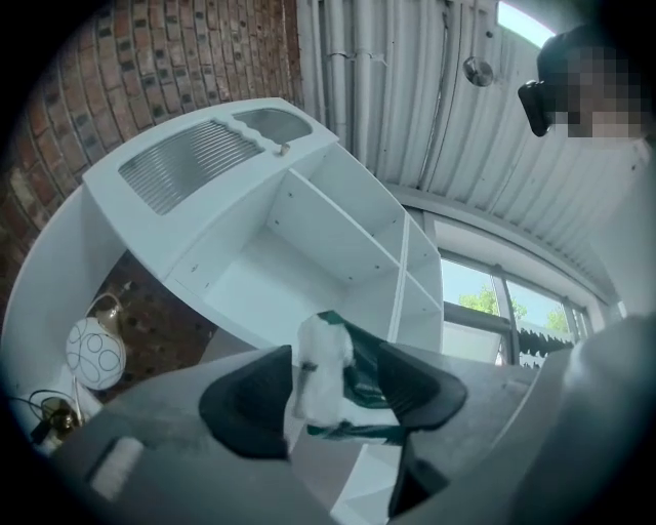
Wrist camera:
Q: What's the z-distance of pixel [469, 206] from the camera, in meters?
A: 1.119 m
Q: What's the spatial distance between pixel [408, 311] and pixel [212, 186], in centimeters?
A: 68.0 cm
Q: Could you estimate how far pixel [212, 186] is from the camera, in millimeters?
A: 184 mm
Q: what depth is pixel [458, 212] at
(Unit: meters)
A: 1.102 m
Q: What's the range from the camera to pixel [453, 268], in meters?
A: 1.263 m
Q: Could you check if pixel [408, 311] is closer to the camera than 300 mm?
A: no
